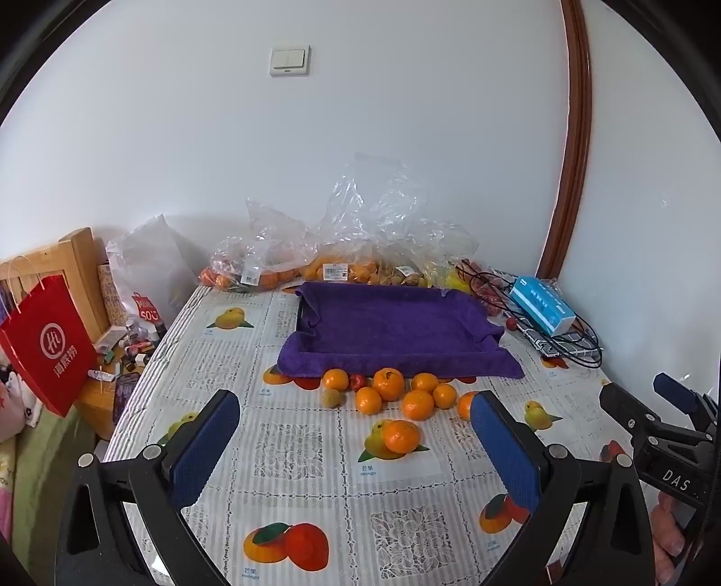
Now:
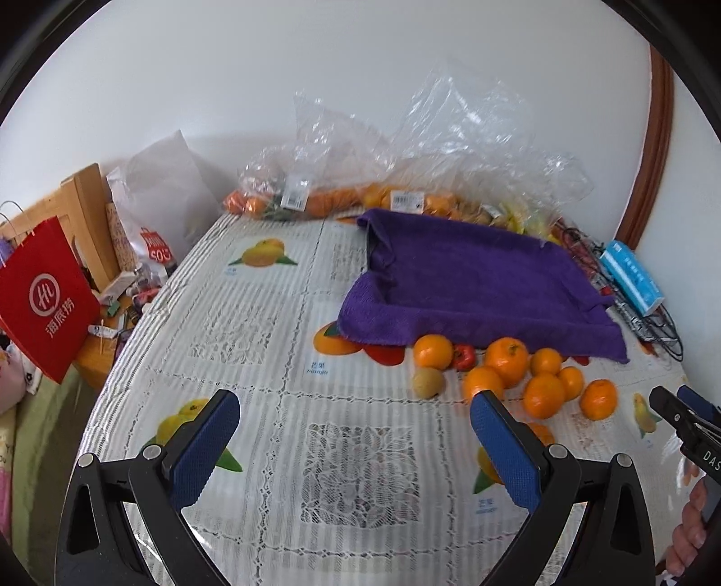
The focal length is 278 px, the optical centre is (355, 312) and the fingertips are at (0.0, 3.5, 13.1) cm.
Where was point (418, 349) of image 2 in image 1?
[326, 378]
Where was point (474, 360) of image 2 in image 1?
[364, 384]
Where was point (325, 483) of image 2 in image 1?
[267, 453]
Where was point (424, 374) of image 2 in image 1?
[327, 393]
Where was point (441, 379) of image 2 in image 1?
[341, 396]
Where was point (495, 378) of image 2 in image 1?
[375, 394]
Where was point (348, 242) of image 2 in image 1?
[289, 309]
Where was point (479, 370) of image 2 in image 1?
[363, 390]
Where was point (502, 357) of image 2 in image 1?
[382, 381]
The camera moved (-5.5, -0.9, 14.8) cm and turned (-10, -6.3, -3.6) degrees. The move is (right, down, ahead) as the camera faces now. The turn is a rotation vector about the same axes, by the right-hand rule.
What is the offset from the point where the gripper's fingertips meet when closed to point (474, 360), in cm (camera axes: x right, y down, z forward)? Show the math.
Same point in image 1: (364, 384)
Lens distortion: too large to triangulate
Depth ≈ 22.0 cm
Right of the camera ≈ 10.1 cm
Down from the camera ≈ 4.1 cm
Offset = (right, down, depth) − fingertips = (10.1, 4.1, 22.0) − (0.0, 3.5, 13.1) = (10.1, 0.6, 8.9) cm
Between the fingers? no
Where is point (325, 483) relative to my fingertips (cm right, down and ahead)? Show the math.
Same point in image 1: (267, 453)
Lens distortion: significant, but it mostly cancels in the depth
With the camera's turn undone = (267, 453) rotated by (10, 6.3, 3.6) degrees = (298, 389)
Disparity in y = 389 − 483 = -94 px
Pixels from centre = 389 − 312 = 77 px
Depth = (focal length × move down − pixels from centre × move ahead) ÷ disparity = (278 × (-0.9) − 77 × 14.8) ÷ (-94) = (-250.2 − 1139.6) ÷ (-94) = -1389.8 ÷ (-94) = 14.8 cm
Right of the camera ≈ -1.9 cm
Down from the camera ≈ 10.6 cm
Offset = (right, down, depth) − fingertips = (-1.9, 10.6, 14.8) − (0.0, 3.5, 13.1) = (-1.9, 7.1, 1.7) cm
Between the fingers? no
